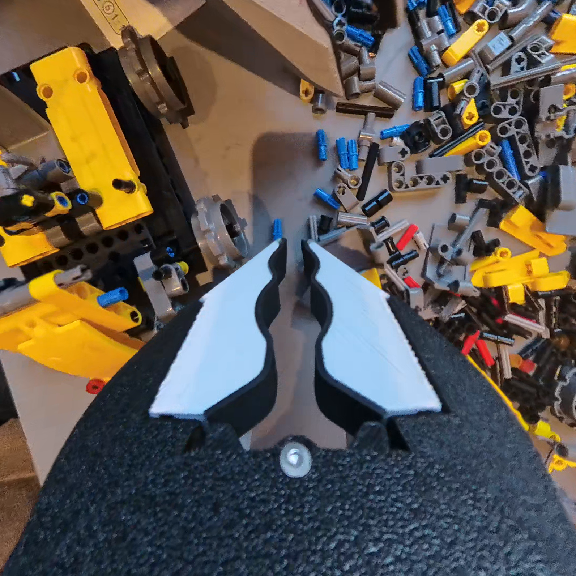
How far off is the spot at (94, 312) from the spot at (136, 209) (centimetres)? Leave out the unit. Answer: 4.9
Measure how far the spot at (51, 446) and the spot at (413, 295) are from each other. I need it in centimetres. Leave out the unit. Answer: 23.9
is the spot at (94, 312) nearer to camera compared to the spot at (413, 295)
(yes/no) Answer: yes
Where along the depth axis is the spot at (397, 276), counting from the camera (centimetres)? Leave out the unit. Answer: 16.3
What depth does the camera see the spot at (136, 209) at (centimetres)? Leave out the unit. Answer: 12.9
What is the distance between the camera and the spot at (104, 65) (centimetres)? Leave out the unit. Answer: 13.4
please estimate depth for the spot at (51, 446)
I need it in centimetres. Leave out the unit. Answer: 19.5
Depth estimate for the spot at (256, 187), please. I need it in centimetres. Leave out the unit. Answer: 16.3
